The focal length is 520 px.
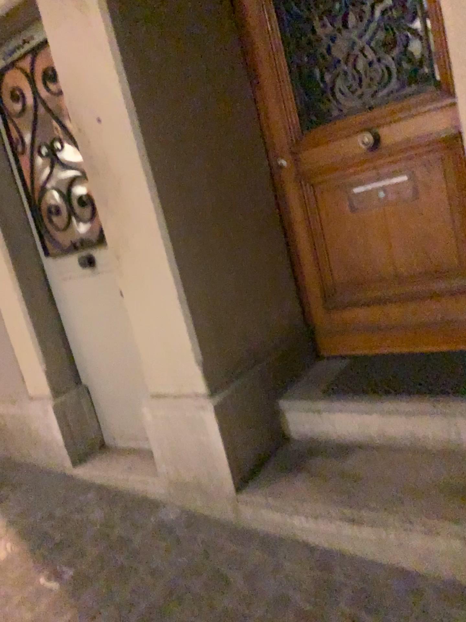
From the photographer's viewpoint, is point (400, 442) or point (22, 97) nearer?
point (400, 442)

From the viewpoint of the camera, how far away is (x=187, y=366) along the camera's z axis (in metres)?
1.81

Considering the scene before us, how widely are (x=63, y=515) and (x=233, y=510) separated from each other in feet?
2.53

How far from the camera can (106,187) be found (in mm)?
1785

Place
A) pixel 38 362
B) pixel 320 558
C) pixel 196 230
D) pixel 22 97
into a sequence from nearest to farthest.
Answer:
pixel 320 558, pixel 196 230, pixel 22 97, pixel 38 362

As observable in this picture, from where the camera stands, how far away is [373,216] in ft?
6.97

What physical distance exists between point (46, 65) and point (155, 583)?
190 cm

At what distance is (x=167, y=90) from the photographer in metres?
1.77

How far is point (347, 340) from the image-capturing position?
2336 millimetres

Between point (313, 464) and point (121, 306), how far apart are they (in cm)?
96

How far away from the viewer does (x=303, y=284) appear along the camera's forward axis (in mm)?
2377

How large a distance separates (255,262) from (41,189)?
37.7 inches

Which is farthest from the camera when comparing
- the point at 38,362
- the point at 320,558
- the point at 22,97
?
the point at 38,362

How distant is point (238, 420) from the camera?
6.13 feet

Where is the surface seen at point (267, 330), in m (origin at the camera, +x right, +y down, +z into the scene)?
(0.15, 0.11, 2.15)

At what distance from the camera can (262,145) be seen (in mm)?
2271

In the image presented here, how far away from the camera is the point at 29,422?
2494mm

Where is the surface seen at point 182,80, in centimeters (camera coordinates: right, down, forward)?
(-18, -79, 185)

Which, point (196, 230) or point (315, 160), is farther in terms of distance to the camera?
point (315, 160)

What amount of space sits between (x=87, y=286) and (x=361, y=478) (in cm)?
133

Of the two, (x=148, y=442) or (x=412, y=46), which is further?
(x=148, y=442)

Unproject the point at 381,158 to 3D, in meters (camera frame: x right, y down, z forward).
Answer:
(0.59, -0.58, 2.05)

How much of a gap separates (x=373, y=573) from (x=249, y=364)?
32.2 inches
